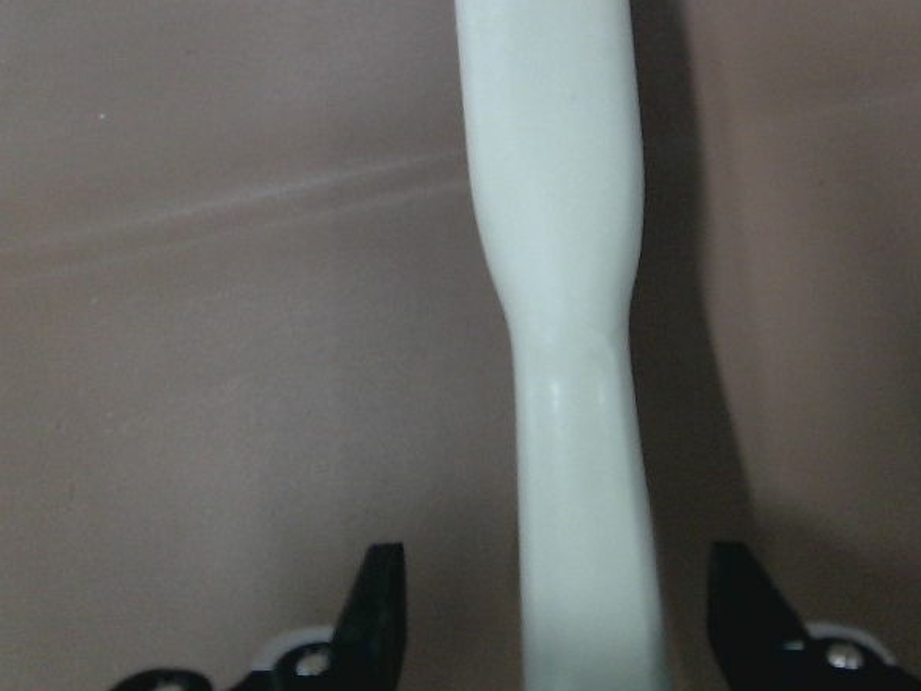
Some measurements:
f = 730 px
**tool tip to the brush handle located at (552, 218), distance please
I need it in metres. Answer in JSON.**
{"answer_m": 0.078}

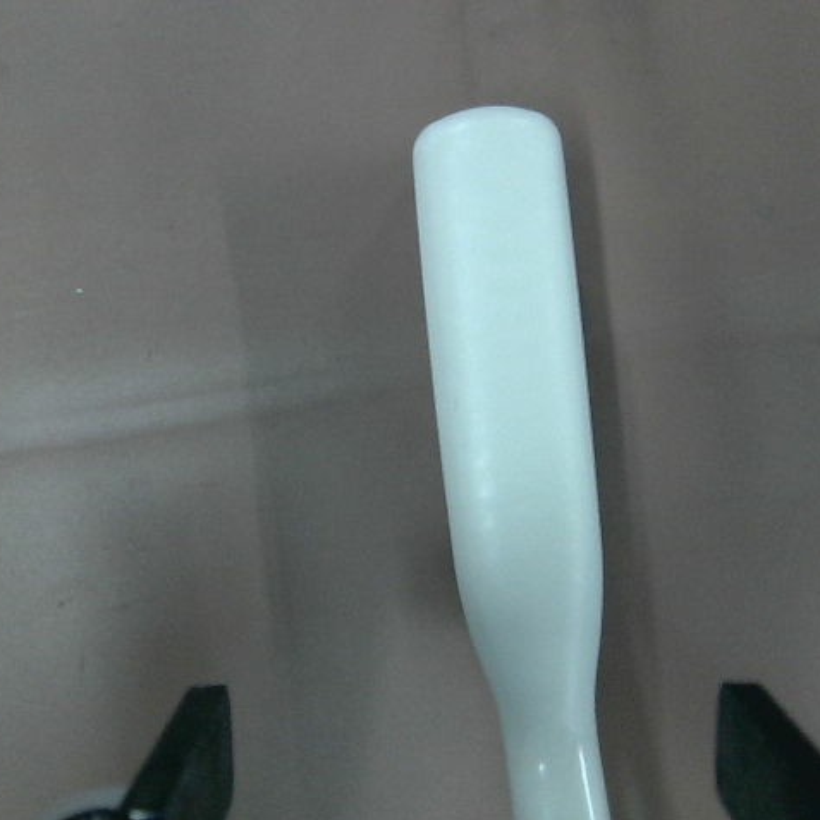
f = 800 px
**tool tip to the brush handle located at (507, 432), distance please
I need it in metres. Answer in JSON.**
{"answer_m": 0.067}

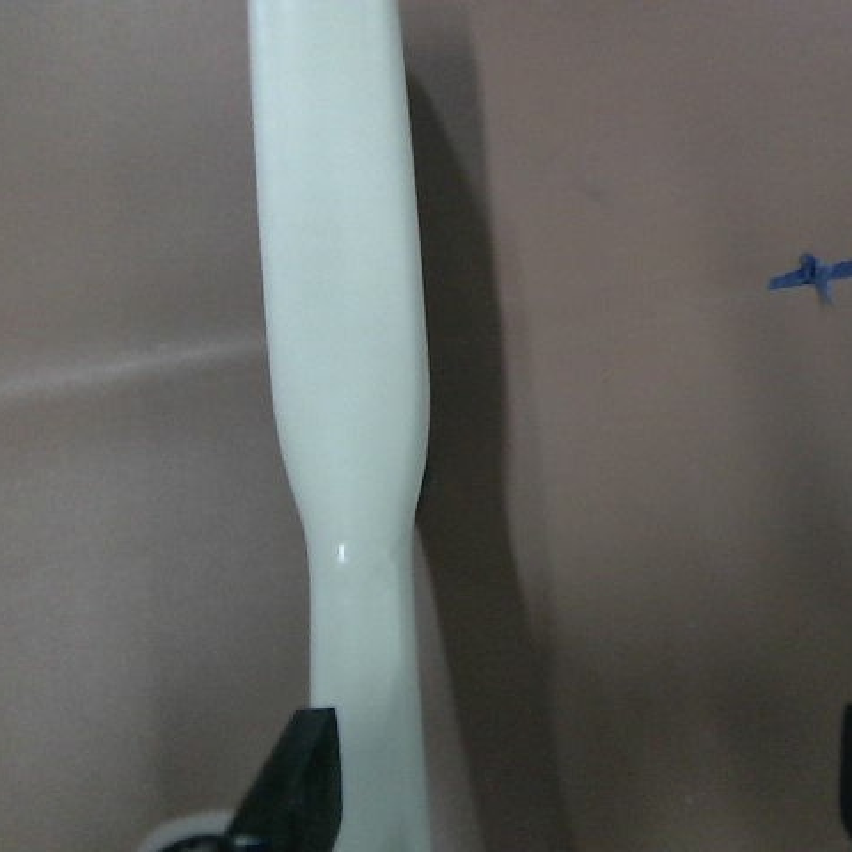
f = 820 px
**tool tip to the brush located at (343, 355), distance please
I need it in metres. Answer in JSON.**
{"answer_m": 0.103}

